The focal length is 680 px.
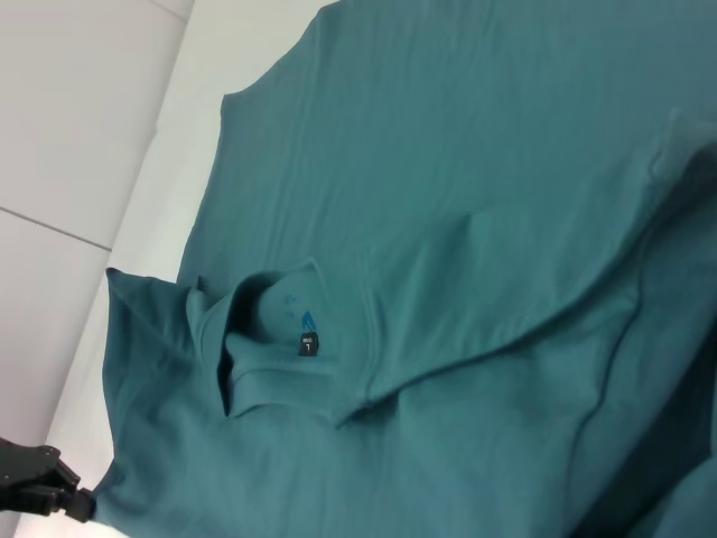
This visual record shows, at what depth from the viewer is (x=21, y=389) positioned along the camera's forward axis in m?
0.87

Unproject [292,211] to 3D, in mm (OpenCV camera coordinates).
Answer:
(-50, -43, 476)

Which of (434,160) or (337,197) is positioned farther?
(337,197)

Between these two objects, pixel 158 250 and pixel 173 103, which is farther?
pixel 173 103

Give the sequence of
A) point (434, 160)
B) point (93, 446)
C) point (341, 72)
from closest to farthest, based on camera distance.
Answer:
point (434, 160)
point (341, 72)
point (93, 446)

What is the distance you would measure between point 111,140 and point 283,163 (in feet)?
1.82

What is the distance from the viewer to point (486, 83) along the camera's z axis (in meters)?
0.35

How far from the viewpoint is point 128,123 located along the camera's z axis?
1.00 metres

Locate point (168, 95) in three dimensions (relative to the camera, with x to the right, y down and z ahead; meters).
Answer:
(-0.284, -0.257, 0.993)

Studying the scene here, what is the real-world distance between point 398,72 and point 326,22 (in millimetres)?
164

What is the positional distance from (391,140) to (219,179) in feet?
0.90

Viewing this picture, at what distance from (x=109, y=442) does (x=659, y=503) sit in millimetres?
554

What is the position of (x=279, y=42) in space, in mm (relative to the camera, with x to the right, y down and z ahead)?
(-81, -220, 653)

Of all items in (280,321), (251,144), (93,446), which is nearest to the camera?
(280,321)

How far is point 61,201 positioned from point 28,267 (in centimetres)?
10.0

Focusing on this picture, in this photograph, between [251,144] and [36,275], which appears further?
[36,275]

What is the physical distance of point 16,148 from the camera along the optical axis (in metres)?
0.90

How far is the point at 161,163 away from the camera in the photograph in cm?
88.2

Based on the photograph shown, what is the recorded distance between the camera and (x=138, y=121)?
100.6 centimetres

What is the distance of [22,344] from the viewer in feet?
2.89

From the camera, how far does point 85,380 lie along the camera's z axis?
816 millimetres

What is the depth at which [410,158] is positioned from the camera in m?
0.38

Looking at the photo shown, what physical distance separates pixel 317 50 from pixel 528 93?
0.903 ft
